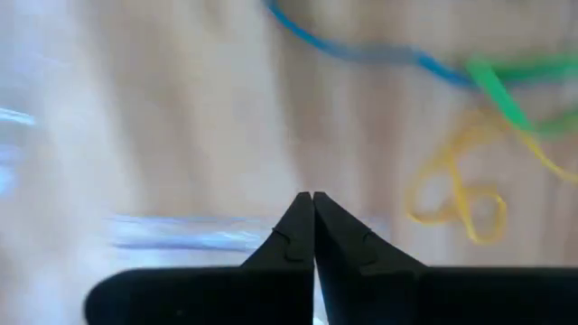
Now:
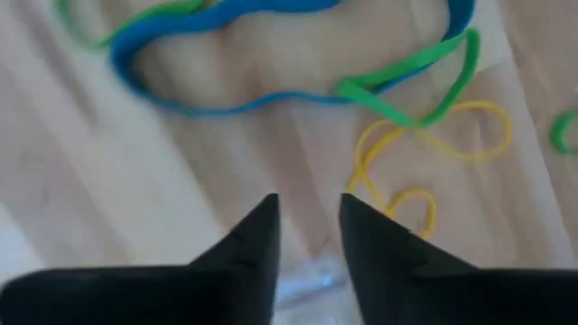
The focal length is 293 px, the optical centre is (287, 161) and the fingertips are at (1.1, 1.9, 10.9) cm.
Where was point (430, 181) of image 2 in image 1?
[510, 187]
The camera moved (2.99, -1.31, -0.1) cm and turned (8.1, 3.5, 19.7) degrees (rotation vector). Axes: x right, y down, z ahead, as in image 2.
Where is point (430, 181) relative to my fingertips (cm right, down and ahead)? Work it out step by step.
Match in image 1: (510, 187)
Lens distortion: small
With the camera's turn undone = (510, 187) rotated by (-8.1, -3.5, -19.7) degrees = (487, 155)
Shift in x = 487 − 430 = 57 px
Pixels from centre = 487 − 287 = 200 px
Depth = (focal length × move right − pixels from centre × move ahead) / shift = (293 × 2.99 − 200 × (-0.1)) / 57 = (876.07 − (-20)) / 57 = 896.07 / 57 = 15.7 cm
Right of the camera = (x − centre x) × depth / focal length = (430 − 287) × 15.7 / 293 = 7.7 cm
Down from the camera = (y − centre y) × depth / focal length = (181 − 161) × 15.7 / 293 = 1.1 cm
From the fingertips = (right, down, depth) − fingertips = (7.7, 1.1, 15.7) − (1.1, 1.9, 10.9) = (6.6, -0.8, 4.8) cm
Would closing now pinch that exact spot? no
